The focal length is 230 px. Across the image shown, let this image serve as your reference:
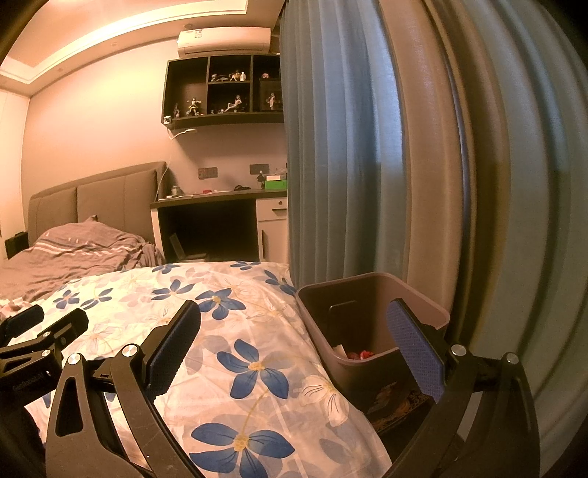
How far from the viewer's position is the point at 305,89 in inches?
37.81

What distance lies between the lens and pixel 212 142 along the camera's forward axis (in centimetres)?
173.7

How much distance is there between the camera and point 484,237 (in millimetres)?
333

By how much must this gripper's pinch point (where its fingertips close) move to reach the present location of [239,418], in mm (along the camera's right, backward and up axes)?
(-58, -54, -153)

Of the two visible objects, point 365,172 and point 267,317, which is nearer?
point 267,317

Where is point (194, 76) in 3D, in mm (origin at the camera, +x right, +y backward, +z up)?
(-843, -1435, 1411)

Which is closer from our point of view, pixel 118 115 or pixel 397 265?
pixel 397 265

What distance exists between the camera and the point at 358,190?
0.70 m

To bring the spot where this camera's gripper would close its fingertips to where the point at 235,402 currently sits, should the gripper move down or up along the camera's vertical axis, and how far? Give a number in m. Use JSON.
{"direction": "down", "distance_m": 0.144}

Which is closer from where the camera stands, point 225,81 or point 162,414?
point 162,414

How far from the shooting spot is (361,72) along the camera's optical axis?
58.2 cm

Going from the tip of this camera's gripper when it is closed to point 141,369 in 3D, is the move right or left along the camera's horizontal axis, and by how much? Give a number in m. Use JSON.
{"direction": "left", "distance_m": 0.054}

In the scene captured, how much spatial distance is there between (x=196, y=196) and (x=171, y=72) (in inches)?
45.07

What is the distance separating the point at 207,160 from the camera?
177.0 cm

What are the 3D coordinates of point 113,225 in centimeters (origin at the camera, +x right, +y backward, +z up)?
(-141.1, -137.5, 11.9)

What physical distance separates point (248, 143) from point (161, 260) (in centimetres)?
120.2

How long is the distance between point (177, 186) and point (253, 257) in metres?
0.92

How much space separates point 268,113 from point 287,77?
41.0 cm

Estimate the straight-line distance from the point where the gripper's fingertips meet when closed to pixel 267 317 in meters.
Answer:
0.26

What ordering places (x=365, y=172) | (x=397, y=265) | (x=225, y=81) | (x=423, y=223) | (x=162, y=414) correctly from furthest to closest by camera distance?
1. (x=225, y=81)
2. (x=365, y=172)
3. (x=397, y=265)
4. (x=423, y=223)
5. (x=162, y=414)

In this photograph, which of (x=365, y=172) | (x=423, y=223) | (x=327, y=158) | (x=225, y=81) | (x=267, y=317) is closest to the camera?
(x=267, y=317)

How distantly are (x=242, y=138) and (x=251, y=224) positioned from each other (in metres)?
0.81

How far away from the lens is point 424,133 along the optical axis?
0.41 metres

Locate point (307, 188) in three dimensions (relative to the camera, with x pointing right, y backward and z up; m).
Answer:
(0.072, -1.089, 0.256)

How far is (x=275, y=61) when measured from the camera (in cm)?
146.0

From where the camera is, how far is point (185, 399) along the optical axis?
190 millimetres

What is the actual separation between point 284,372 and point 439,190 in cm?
44.0
